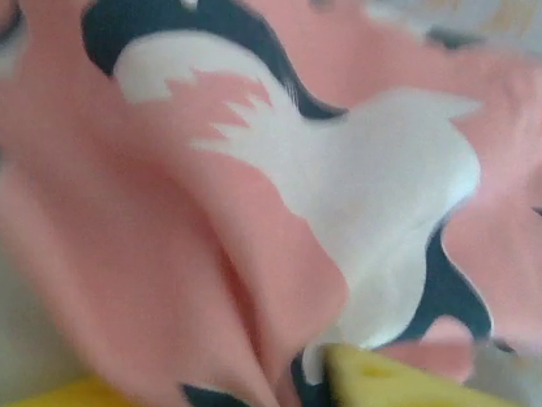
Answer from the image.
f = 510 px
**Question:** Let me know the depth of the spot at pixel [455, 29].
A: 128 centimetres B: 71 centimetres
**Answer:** B

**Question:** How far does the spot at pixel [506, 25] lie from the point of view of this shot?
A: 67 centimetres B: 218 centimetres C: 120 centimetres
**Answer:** A

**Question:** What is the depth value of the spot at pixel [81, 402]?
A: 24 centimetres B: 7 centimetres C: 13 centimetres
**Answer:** B

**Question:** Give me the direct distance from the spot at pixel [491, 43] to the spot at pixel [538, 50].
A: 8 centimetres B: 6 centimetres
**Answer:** B

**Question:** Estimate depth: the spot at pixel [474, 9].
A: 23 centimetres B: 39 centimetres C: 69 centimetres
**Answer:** C

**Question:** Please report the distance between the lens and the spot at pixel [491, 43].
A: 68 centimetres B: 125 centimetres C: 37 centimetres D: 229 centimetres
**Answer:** A

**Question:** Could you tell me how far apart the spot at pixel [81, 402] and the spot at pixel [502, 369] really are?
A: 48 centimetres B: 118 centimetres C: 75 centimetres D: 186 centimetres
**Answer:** C

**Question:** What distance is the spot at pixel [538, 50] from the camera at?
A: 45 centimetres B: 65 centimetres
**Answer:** B

